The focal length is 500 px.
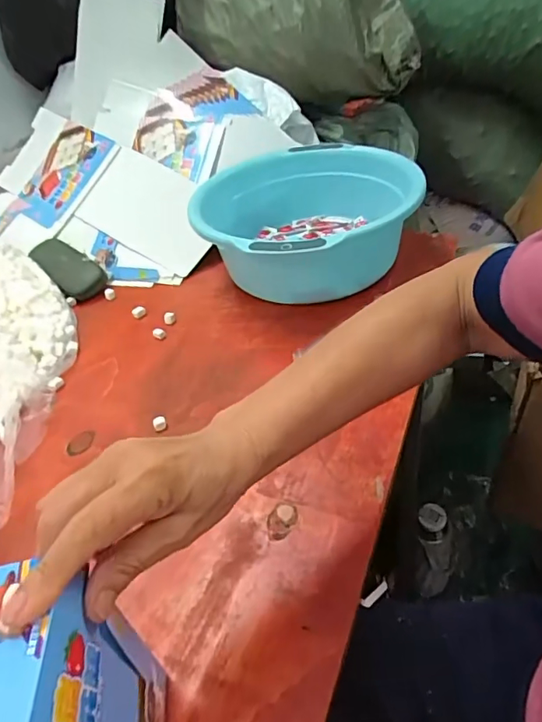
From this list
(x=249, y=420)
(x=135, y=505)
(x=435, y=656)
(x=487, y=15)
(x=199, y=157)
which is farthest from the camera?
(x=487, y=15)

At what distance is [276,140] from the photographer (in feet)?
2.71

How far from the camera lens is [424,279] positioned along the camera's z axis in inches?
14.81

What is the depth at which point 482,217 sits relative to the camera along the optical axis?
1.26 m

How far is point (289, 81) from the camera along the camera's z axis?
32.23 inches

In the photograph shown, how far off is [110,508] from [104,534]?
0.038ft

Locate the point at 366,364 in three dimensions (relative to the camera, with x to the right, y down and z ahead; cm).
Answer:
(6.4, 0.2, 33.6)

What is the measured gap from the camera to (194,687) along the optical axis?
0.34m

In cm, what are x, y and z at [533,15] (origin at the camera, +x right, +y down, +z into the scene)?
(50.4, -66.4, 92.7)

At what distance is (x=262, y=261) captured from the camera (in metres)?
0.62

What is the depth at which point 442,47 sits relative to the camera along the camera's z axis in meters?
0.97

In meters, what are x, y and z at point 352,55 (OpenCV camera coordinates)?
(0.136, -0.508, 0.817)

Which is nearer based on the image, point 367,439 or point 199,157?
point 367,439

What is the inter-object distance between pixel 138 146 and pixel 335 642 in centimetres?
76.1

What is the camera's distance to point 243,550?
408 mm

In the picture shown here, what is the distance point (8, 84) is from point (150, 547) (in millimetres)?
1014

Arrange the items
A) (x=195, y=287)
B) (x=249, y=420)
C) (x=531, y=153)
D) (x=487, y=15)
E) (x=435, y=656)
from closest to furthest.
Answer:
(x=249, y=420), (x=435, y=656), (x=195, y=287), (x=487, y=15), (x=531, y=153)

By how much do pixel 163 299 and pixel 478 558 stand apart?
0.80 meters

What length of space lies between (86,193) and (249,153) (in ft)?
0.89

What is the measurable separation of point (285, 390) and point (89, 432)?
0.28 metres

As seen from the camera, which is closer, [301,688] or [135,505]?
[135,505]

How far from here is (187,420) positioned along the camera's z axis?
528 millimetres

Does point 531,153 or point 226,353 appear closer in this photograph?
point 226,353
